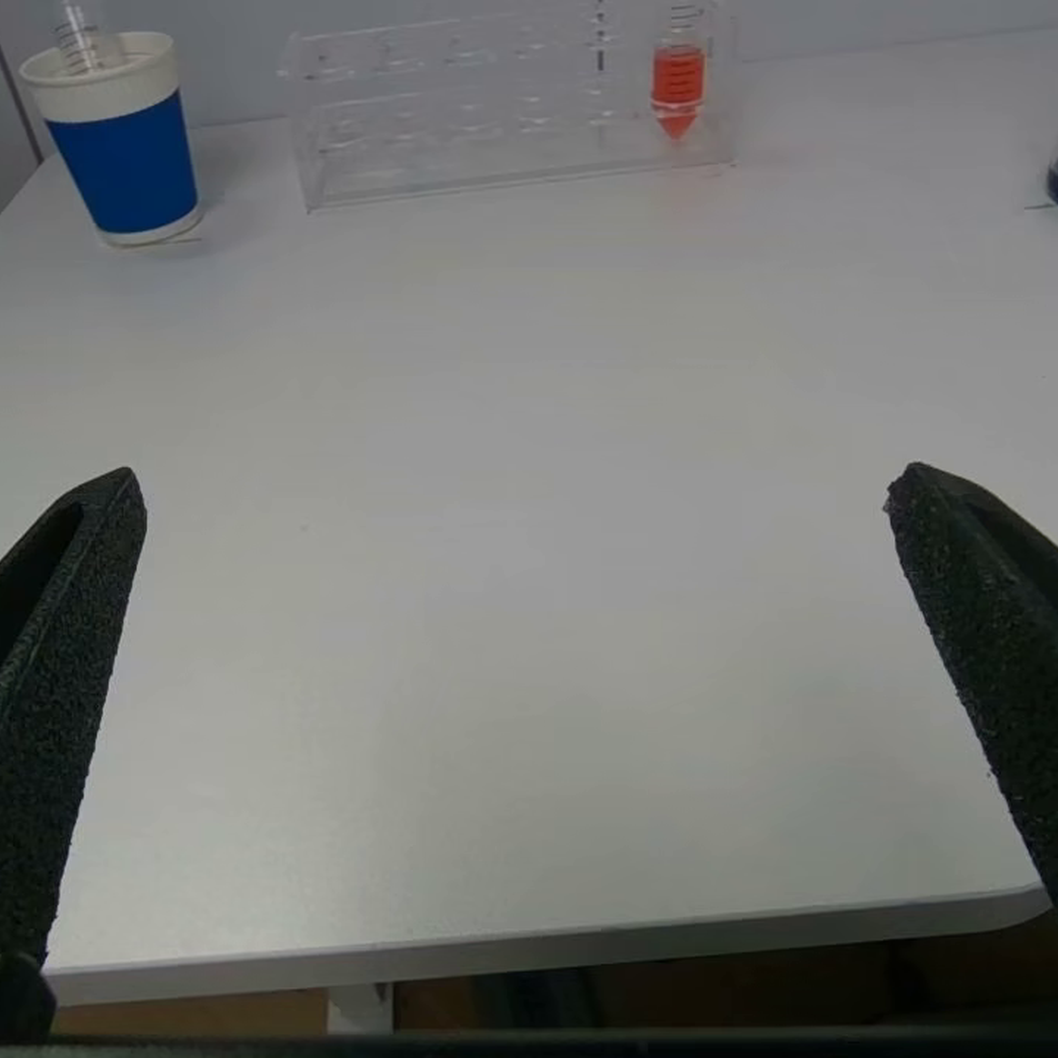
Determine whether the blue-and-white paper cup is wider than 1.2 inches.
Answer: yep
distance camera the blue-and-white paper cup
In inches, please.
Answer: about 18.7 inches
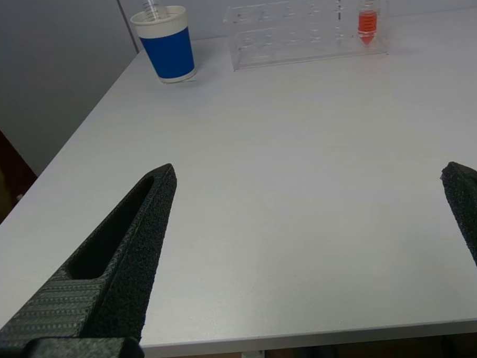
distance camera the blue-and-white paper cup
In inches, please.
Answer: about 18.5 inches
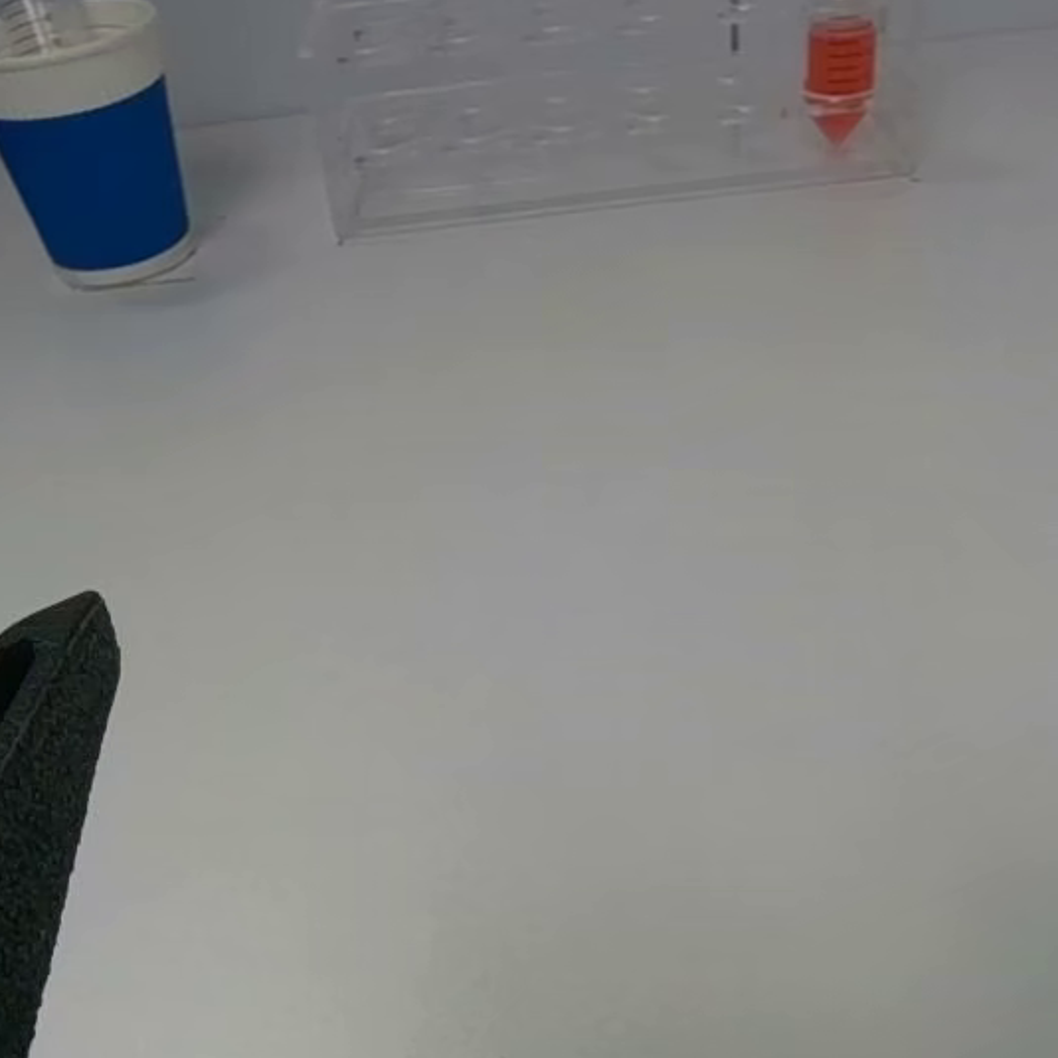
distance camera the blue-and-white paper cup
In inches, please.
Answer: about 18.5 inches
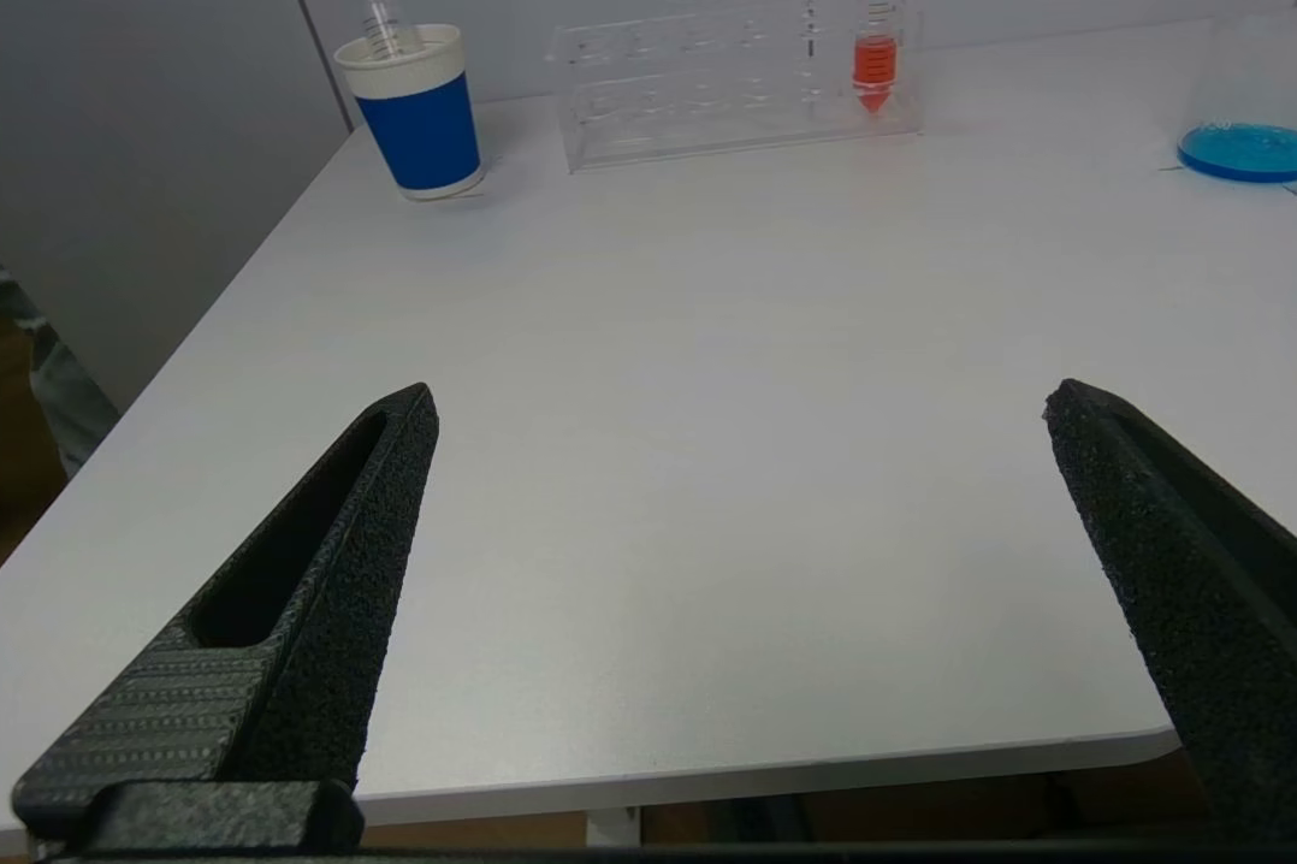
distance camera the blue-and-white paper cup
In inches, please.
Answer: about 18.6 inches
